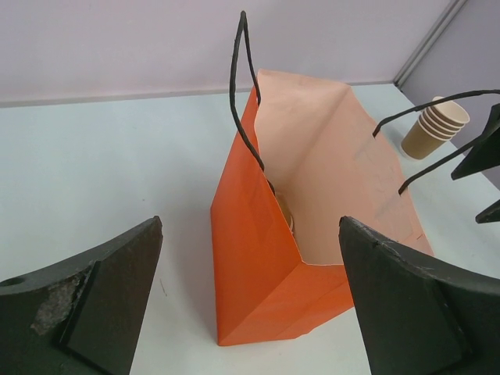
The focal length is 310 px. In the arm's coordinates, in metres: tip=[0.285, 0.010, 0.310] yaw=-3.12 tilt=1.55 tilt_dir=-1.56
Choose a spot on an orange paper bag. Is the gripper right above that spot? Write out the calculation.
Orange paper bag: at (282, 284)
Where the gripper would land: (193, 350)
Error right in the picture ~ 0.043 m
Error up in the picture ~ 0.004 m
Picture right, in the arm's axes = (cos(yaw), sin(yaw)) = (cos(-3.12), sin(-3.12)) = (-1.000, -0.022)
Picture up, in the arm's axes = (-sin(yaw), cos(yaw)) = (0.022, -1.000)
Move = error right * picture right + error up * picture up = 0.043 * (-1.000, -0.022) + 0.004 * (0.022, -1.000) = (-0.043, -0.005) m
Goal = tip + move = (0.285, 0.010) + (-0.043, -0.005) = (0.242, 0.005) m
Length of the move = sqrt((-0.043)**2 + (-0.005)**2) = 0.043 m
Lined up (within 0.02 m)? 0.043 >= 0.02, so no
